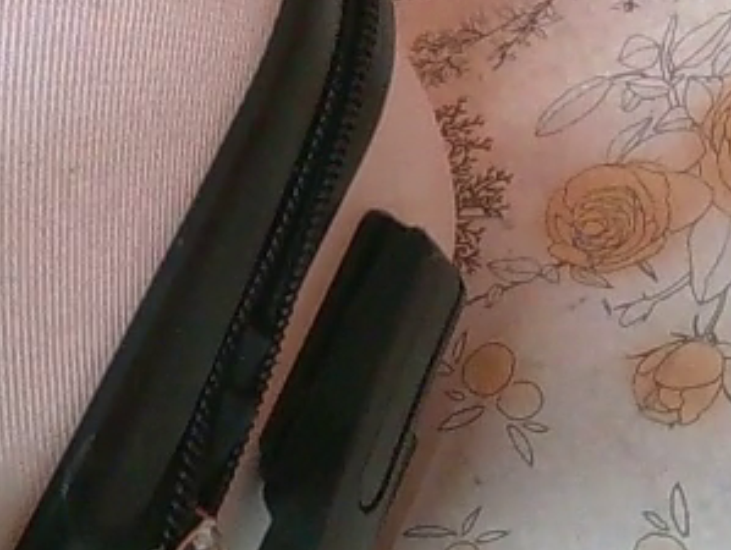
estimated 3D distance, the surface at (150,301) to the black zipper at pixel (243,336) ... 14 millimetres
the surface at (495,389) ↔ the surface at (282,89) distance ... 117 millimetres
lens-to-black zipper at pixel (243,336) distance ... 115 millimetres
